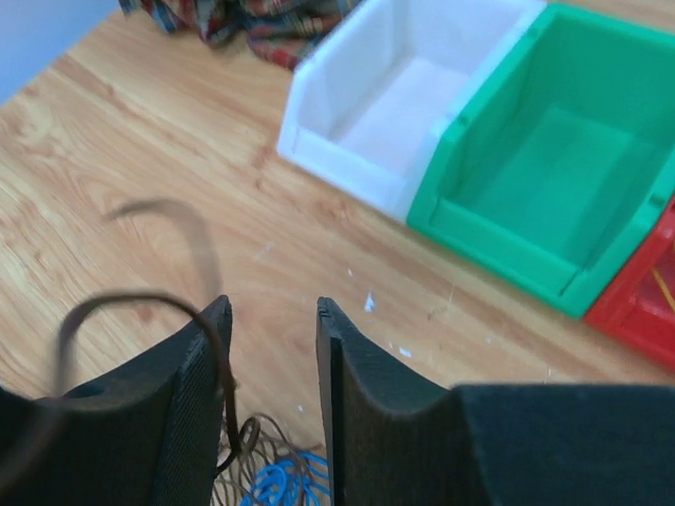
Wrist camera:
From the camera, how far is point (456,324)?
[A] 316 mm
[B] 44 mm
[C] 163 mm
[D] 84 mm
[A]
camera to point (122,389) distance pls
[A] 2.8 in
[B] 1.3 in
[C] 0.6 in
[A]
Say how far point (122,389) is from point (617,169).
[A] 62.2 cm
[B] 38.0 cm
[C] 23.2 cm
[B]
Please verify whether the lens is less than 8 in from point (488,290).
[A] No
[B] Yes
[A]
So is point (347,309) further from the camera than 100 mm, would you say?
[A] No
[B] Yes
[B]
